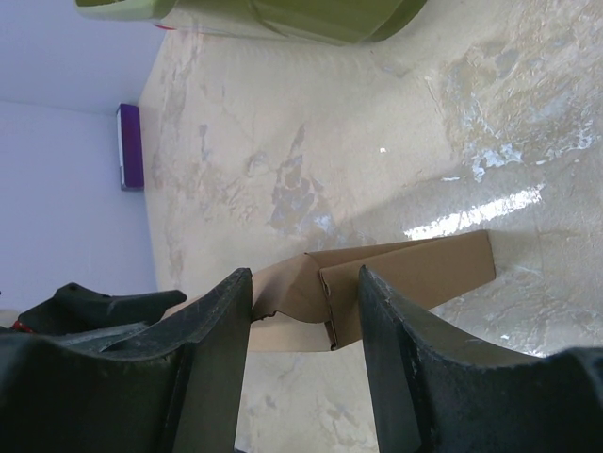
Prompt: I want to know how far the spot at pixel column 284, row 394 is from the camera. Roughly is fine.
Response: roughly 41 cm

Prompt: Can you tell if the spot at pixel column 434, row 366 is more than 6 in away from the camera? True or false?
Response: false

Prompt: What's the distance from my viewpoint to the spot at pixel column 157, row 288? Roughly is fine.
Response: roughly 79 cm

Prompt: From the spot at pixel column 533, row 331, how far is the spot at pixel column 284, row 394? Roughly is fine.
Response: roughly 29 cm

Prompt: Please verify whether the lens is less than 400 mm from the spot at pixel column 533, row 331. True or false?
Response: true

